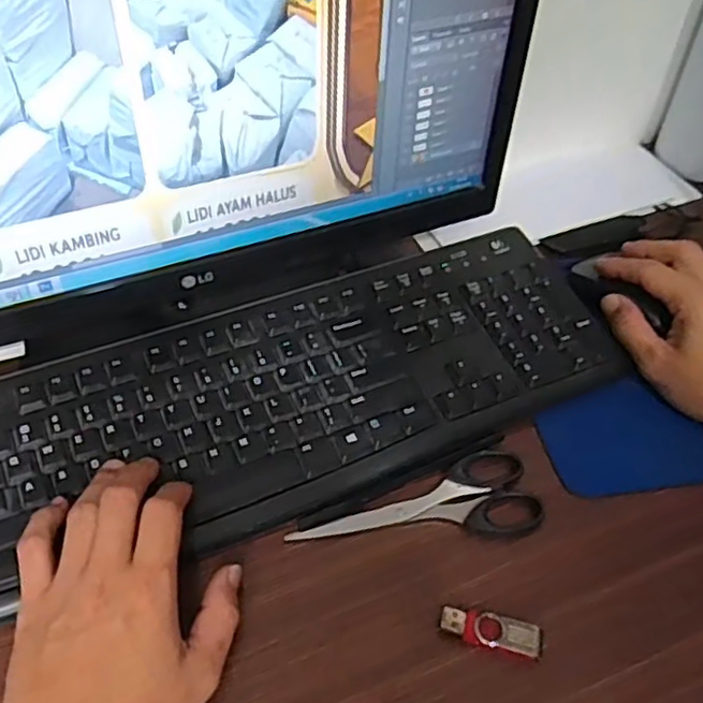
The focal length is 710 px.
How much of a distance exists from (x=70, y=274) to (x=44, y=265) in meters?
0.015

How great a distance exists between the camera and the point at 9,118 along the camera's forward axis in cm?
32.6

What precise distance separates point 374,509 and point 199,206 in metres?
0.206

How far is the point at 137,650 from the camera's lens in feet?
1.045

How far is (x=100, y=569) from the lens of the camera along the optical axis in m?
0.334

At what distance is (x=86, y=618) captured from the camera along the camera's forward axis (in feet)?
1.054

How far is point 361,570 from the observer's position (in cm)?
39.6

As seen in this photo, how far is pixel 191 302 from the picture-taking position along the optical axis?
52.1 cm

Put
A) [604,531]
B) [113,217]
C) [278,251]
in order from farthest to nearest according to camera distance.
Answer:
[278,251], [604,531], [113,217]

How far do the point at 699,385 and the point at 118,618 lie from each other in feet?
1.252

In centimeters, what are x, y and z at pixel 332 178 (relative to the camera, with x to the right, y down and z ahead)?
(-1.3, -10.4, 43.2)

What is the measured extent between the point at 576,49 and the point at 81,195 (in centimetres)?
55.1

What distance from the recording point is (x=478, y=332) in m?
0.504

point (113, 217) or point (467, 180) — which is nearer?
point (113, 217)

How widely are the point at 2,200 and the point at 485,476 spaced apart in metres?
0.317

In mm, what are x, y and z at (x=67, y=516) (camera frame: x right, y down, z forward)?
(-147, 85, 357)

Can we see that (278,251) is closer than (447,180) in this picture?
No

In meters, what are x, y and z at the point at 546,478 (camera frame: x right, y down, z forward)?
(0.123, 0.081, 0.456)

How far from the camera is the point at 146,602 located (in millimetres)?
328

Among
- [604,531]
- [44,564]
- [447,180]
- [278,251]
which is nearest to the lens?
[44,564]

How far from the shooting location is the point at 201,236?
417 mm

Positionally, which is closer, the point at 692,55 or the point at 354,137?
the point at 354,137

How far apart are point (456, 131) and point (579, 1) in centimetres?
34.7
